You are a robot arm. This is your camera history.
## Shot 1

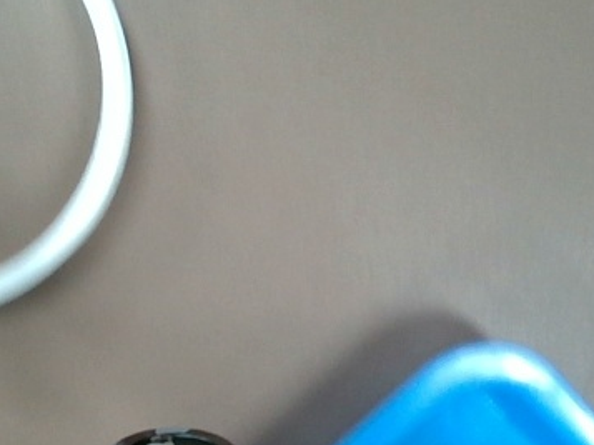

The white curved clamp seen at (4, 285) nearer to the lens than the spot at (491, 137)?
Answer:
yep
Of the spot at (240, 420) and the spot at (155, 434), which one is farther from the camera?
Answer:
I think the spot at (240, 420).
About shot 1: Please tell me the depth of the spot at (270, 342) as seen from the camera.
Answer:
Looks like 26.8 cm.
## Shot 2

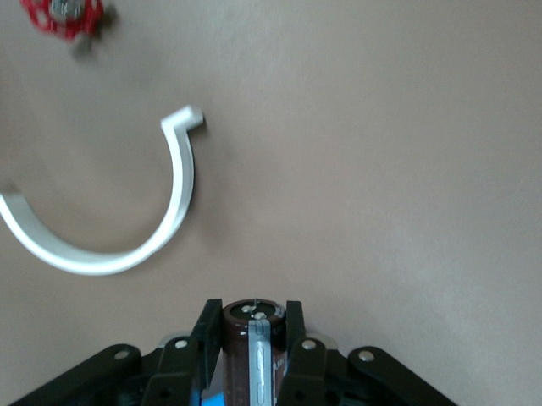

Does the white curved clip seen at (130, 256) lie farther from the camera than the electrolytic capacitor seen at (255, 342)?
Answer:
yep
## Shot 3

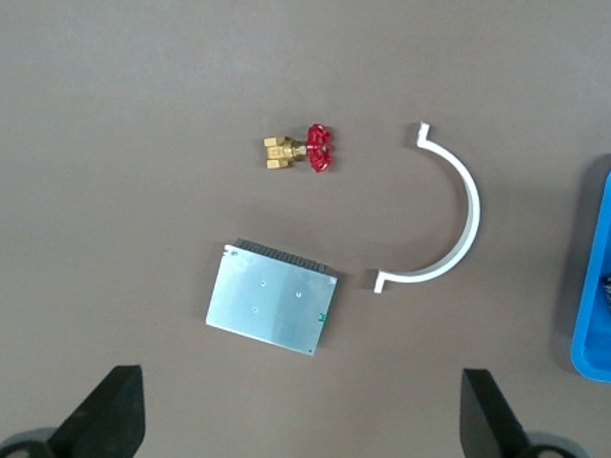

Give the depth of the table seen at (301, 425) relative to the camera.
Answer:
It's roughly 69.1 cm from the lens.
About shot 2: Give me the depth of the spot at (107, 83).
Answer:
It's 26.4 cm away.
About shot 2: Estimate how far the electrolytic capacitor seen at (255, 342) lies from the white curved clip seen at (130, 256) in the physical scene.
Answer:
~16.4 cm
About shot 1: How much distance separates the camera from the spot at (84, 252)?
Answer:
It's 25.4 cm away.
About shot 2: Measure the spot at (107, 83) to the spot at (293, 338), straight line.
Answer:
They're about 24.9 cm apart.
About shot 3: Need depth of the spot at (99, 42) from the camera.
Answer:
Roughly 60.9 cm.
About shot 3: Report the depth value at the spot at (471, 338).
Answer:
About 64.3 cm from the camera.
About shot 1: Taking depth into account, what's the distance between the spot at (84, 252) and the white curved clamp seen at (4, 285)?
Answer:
3.6 cm
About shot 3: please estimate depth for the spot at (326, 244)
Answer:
Estimated at 63.6 cm.
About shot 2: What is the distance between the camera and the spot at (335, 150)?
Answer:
The camera is 25.6 cm from the spot at (335, 150).
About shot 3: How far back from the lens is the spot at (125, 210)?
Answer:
65.1 cm from the camera.
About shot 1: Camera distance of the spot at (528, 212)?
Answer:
Somewhere near 27.9 cm.
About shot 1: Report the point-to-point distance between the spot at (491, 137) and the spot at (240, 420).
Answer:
It comes to 15.5 cm.
